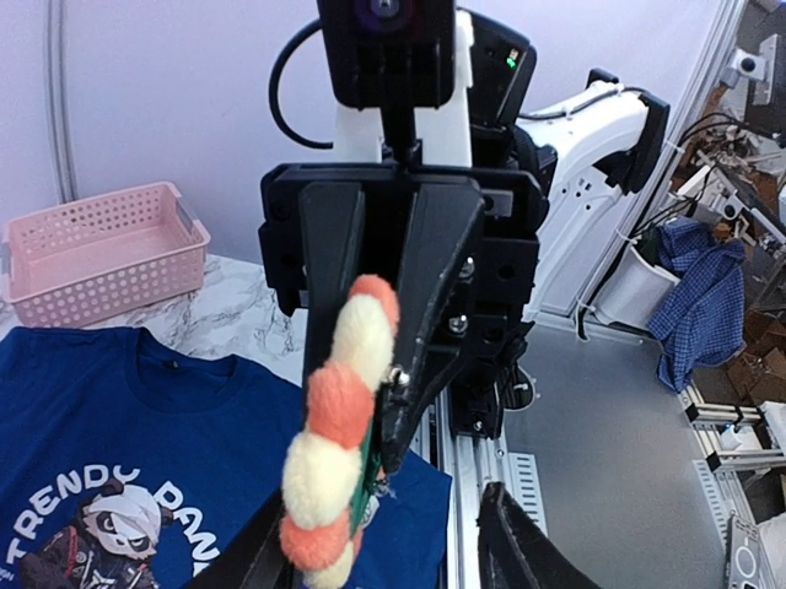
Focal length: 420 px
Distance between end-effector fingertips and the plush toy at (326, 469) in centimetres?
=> 4.4
